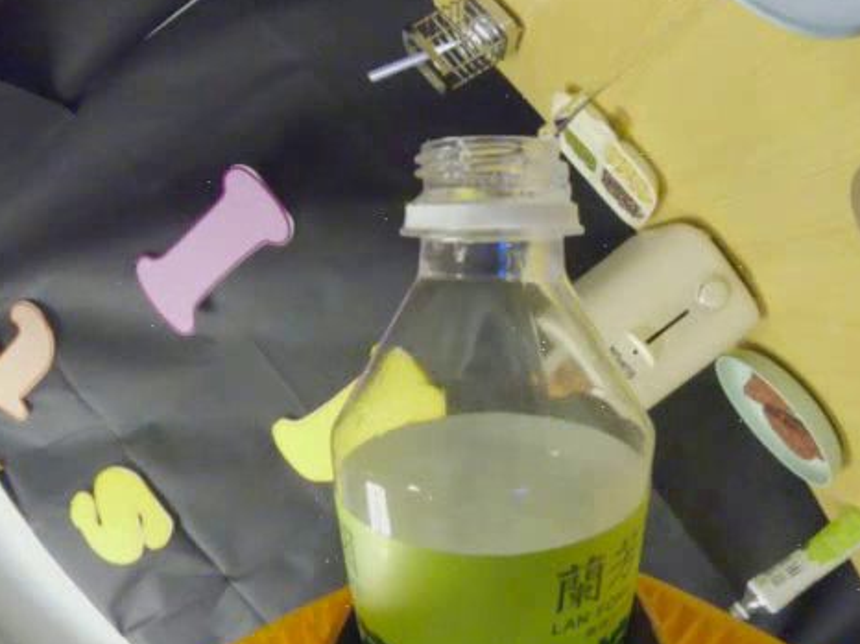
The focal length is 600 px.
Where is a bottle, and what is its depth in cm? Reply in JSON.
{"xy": [489, 434], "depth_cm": 9.2}
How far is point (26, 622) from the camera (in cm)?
105.0
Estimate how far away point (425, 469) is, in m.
0.092
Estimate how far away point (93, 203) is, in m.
0.792
